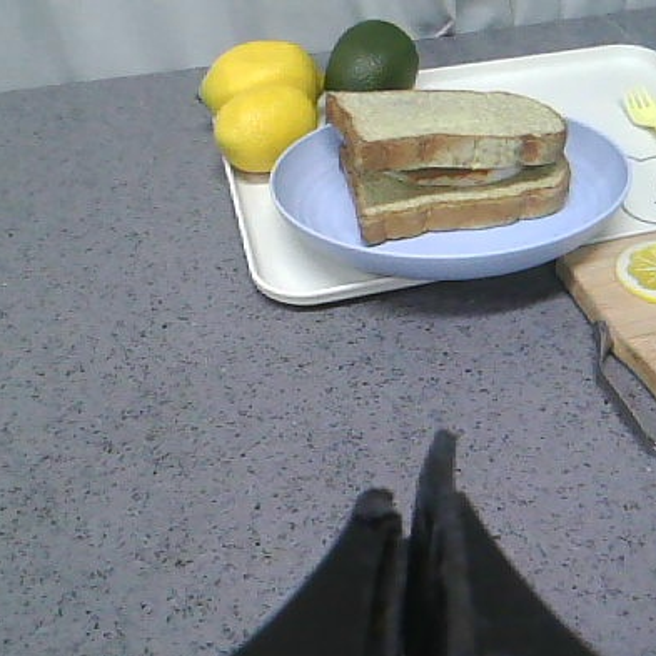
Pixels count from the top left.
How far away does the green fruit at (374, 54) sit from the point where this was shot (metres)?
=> 0.597
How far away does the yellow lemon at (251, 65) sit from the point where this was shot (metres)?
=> 0.582
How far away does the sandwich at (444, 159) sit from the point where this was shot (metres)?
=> 0.472
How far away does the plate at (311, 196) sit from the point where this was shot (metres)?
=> 0.542
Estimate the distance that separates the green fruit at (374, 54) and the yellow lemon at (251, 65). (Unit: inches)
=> 3.5
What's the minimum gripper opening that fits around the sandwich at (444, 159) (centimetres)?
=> 14.3
